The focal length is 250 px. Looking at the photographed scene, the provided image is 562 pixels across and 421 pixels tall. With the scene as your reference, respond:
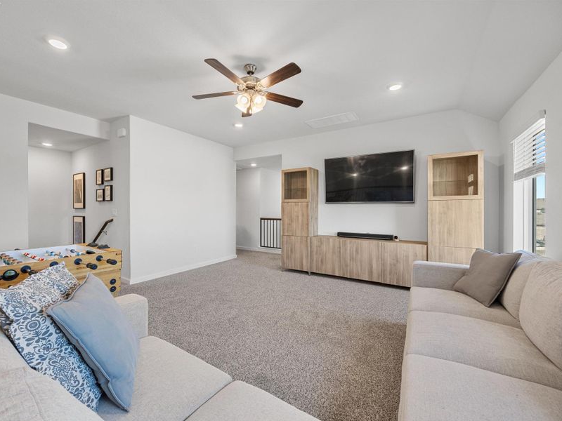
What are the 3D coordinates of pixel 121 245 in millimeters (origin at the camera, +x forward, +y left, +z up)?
(3872, 2522, -558)

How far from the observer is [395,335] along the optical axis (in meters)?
2.35

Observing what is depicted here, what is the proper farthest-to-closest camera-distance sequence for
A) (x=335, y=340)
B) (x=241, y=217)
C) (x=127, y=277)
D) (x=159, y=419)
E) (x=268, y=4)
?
(x=241, y=217) > (x=127, y=277) > (x=335, y=340) > (x=268, y=4) > (x=159, y=419)

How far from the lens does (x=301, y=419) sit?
86 cm

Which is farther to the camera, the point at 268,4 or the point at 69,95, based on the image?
the point at 69,95

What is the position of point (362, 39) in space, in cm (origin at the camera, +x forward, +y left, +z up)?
(217, -67, 143)

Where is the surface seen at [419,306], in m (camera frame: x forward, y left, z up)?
(1.90, -1.00, -0.69)

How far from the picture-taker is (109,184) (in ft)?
13.4

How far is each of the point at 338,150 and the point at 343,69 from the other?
213 cm

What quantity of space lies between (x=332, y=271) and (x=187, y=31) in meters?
3.69

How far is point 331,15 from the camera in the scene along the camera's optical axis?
1.89 meters

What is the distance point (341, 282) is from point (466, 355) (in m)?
2.81

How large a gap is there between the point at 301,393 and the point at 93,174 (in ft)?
16.0

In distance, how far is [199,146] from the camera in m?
4.96

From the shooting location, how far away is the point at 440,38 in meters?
2.17

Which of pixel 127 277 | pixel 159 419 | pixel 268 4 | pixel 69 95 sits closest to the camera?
pixel 159 419

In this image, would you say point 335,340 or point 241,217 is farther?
point 241,217

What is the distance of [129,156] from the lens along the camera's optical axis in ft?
12.4

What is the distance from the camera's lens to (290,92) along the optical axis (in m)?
3.10

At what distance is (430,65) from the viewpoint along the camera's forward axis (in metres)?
2.58

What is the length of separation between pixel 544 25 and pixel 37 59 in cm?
419

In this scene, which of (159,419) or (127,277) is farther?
(127,277)

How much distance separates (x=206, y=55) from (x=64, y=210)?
490 cm
